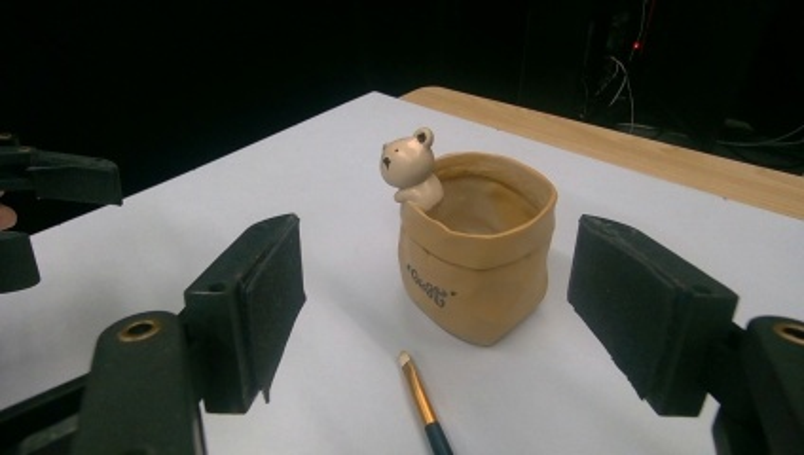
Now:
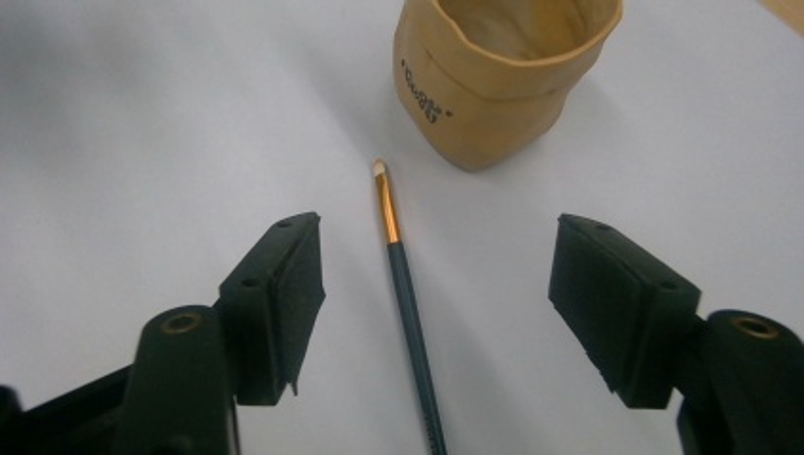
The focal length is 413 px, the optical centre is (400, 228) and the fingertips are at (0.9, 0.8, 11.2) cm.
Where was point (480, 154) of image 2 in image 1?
[490, 325]
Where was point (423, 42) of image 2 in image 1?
[420, 243]
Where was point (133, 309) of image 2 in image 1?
out of view
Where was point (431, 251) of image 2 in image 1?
[469, 426]
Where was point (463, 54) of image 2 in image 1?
[450, 240]
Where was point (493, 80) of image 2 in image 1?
[479, 253]
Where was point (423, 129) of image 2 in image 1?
[436, 318]
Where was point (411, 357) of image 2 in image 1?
out of view
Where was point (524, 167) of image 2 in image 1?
[535, 334]
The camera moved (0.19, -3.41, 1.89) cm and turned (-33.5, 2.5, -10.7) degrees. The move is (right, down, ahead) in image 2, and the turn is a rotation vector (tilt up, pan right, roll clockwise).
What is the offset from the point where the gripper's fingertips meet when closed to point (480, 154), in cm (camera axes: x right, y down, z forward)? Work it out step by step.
In image 1: (490, 325)
Lens distortion: small
Corrected for the turn = (490, 325) rotated by (33.5, -2.5, 10.7) degrees = (477, 91)
Parallax in y = 91 − 154 = -63 px
Pixels from centre = 91 − 228 = -137 px
Depth = (focal length × move down − pixels from centre × move ahead) / parallax = (413 × (-3.41) − (-137) × 1.89) / (-63) = (-1408.33 − (-258.93)) / (-63) = -1149.4 / (-63) = 18.2 cm
Right of the camera = (x − centre x) × depth / focal length = (480 − 400) × 18.2 / 413 = 3.5 cm
Down from the camera = (y − centre y) × depth / focal length = (154 − 228) × 18.2 / 413 = -3.3 cm
Offset = (right, down, depth) − fingertips = (3.5, -3.3, 18.2) − (0.9, 0.8, 11.2) = (2.6, -4.1, 7.0) cm
Would closing now pinch that exact spot? no
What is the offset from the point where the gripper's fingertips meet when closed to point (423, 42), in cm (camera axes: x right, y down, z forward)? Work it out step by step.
In image 1: (420, 243)
Lens distortion: small
Corrected for the turn = (420, 243) rotated by (33.5, -2.5, 10.7) degrees = (425, -20)
Parallax in y = -20 − 42 = -62 px
Pixels from centre = -20 − 228 = -248 px
Depth = (focal length × move down − pixels from centre × move ahead) / parallax = (413 × (-3.41) − (-248) × 1.89) / (-62) = (-1408.33 − (-468.72)) / (-62) = -939.61 / (-62) = 15.2 cm
Right of the camera = (x − centre x) × depth / focal length = (423 − 400) × 15.2 / 413 = 0.8 cm
Down from the camera = (y − centre y) × depth / focal length = (42 − 228) × 15.2 / 413 = -6.8 cm
Offset = (right, down, depth) − fingertips = (0.8, -6.8, 15.2) − (0.9, 0.8, 11.2) = (-0.1, -7.6, 4.0) cm
Would closing now pinch that exact spot? no
